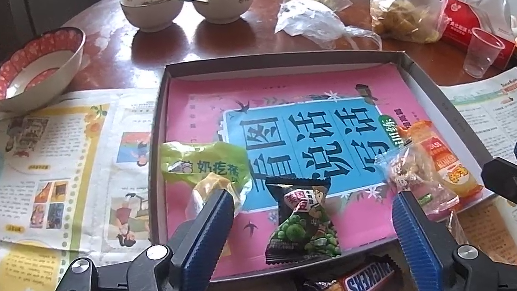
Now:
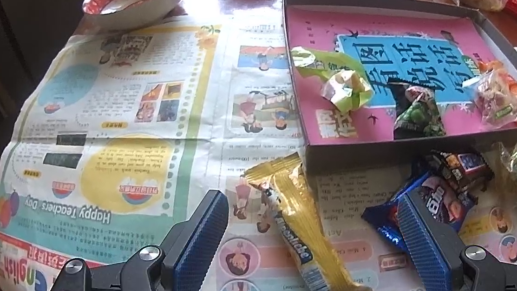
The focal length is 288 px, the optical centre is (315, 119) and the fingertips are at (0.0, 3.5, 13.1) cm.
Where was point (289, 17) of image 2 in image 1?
[171, 95]
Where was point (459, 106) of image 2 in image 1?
[366, 193]
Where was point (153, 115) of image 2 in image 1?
[43, 220]
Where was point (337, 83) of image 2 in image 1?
[200, 196]
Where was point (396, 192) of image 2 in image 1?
out of view
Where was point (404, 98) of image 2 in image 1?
[284, 204]
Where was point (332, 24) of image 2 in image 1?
[221, 96]
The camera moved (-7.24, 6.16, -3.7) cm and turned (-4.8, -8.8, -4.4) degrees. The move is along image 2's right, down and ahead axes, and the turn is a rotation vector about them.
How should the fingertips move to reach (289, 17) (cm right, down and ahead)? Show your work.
In image 1: (171, 95)
Lens distortion: too large to triangulate
Depth by eye ≈ 32.5 cm
Right of the camera ≈ -3.1 cm
Down from the camera ≈ -12.1 cm
From the fingertips = (right, down, depth) - fingertips = (-3.1, -12.1, 32.5) - (0.0, 3.5, 13.1) = (-3.1, -15.6, 19.4) cm
Between the fingers? no
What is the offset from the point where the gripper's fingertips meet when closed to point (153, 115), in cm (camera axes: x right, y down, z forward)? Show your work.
In image 1: (43, 220)
Lens distortion: too large to triangulate
Depth by eye ≈ 23.5 cm
Right of the camera ≈ -15.0 cm
Down from the camera ≈ -0.4 cm
From the fingertips = (right, down, depth) - fingertips = (-15.0, -0.4, 23.5) - (0.0, 3.5, 13.1) = (-15.0, -3.9, 10.4) cm
Between the fingers? no
